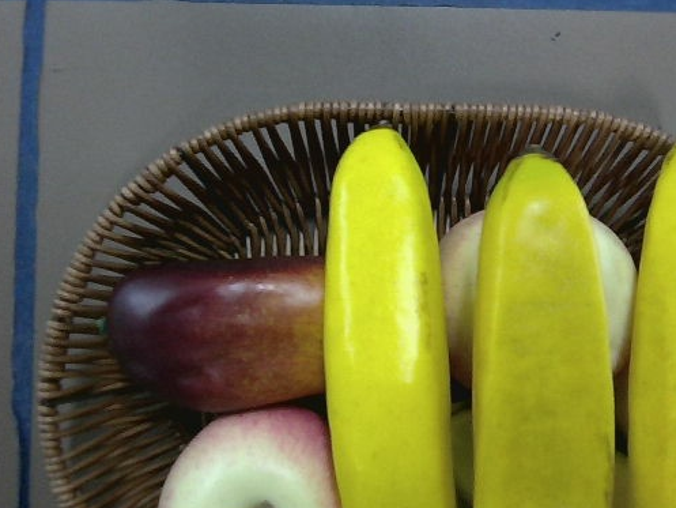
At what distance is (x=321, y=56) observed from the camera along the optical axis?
29.0 centimetres

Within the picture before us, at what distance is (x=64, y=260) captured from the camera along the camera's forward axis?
0.974ft

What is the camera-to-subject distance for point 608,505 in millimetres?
174

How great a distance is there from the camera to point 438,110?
242 millimetres

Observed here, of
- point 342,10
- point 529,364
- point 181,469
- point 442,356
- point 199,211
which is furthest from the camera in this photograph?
point 342,10

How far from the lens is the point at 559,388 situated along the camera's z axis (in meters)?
0.173

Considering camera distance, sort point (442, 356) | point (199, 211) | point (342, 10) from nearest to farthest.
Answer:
1. point (442, 356)
2. point (199, 211)
3. point (342, 10)

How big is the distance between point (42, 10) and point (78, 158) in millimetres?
70

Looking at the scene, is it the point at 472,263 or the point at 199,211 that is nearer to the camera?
the point at 472,263

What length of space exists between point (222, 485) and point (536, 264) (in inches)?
5.12

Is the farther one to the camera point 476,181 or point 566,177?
point 476,181

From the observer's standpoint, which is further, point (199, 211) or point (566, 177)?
point (199, 211)

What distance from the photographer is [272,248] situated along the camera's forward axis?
0.935 ft

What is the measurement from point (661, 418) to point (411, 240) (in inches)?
3.73

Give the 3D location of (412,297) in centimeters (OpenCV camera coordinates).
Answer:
(2.4, 1.4, 20.1)

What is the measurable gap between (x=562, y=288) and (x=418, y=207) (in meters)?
0.059

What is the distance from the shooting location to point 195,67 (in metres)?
0.292

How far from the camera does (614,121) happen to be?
24.1cm

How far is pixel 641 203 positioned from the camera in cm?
26.4

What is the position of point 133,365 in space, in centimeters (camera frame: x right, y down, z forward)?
(-7.6, 4.2, 24.3)

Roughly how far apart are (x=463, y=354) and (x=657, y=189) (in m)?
0.090

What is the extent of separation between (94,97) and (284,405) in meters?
0.167

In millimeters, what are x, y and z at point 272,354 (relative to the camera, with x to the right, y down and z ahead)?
(-24, 37, 233)
